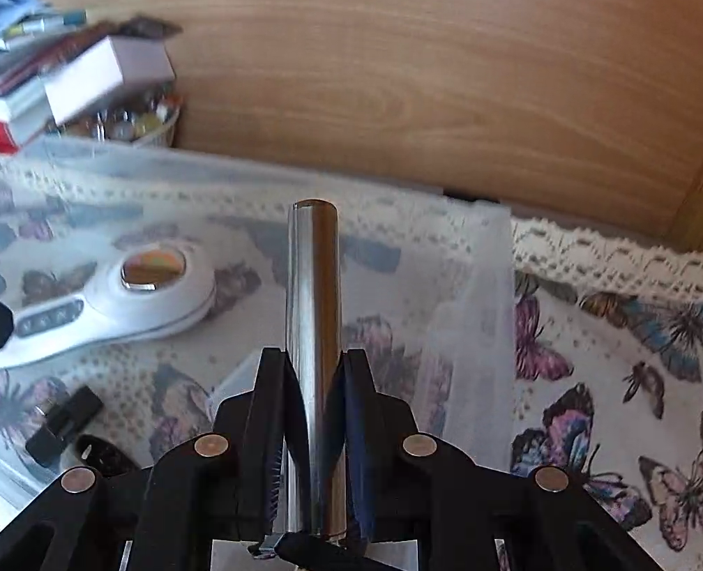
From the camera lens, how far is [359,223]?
261 mm

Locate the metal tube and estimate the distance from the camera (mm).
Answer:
(314, 286), 118 mm

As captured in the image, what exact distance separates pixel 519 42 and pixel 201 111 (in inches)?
9.68

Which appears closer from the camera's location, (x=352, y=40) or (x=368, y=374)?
(x=368, y=374)

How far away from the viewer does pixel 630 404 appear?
187 mm

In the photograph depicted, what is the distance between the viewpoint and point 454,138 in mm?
296

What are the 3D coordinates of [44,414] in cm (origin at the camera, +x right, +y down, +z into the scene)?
(-14.1, 6.4, 15.8)

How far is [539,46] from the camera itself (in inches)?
9.19

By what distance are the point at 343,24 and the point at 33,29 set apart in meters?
0.232

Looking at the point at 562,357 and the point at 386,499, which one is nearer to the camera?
the point at 386,499

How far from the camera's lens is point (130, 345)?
191 mm

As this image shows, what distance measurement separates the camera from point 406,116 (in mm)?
292

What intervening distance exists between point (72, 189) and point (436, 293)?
0.243 meters

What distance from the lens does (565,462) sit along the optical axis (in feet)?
0.552

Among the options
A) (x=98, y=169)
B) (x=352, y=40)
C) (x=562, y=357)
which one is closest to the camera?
(x=562, y=357)

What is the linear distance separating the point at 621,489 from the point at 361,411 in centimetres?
15.5

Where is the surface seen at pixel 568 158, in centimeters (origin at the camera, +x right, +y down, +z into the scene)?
(16.6, -9.2, 28.6)

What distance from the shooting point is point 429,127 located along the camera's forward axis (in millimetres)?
294

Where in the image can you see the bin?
(488, 286)
